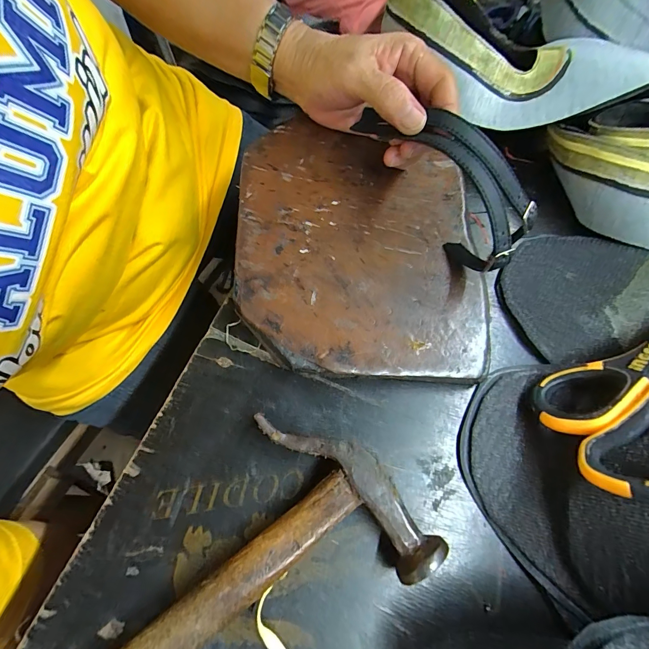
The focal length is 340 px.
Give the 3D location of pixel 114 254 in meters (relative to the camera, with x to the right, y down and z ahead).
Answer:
(-0.153, -0.051, 0.248)

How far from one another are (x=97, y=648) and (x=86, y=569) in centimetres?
3.3

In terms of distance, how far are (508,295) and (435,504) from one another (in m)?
0.153

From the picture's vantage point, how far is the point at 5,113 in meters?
0.146

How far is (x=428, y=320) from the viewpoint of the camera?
22.1cm

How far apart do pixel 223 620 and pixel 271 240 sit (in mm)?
208

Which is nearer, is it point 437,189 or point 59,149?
point 59,149

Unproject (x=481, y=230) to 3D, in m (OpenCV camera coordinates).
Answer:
(0.128, -0.077, 0.279)

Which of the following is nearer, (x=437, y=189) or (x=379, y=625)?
(x=379, y=625)

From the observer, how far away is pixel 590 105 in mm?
258

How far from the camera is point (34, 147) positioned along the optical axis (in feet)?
0.521

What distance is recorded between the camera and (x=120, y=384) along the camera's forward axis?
1.105 feet

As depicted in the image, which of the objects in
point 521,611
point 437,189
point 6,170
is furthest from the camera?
point 437,189

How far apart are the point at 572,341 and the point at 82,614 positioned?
1.038 ft

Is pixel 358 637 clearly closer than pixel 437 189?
Yes

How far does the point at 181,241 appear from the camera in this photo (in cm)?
32.5

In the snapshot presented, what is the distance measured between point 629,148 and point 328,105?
22.1cm

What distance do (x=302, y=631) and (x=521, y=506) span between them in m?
0.132

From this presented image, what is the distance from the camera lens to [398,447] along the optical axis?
0.677 ft

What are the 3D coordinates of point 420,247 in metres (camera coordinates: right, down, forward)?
(0.069, -0.056, 0.245)

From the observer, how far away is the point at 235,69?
27.8 cm

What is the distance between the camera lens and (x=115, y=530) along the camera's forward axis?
177 mm

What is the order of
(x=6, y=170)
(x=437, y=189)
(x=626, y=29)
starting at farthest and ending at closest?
(x=626, y=29)
(x=437, y=189)
(x=6, y=170)
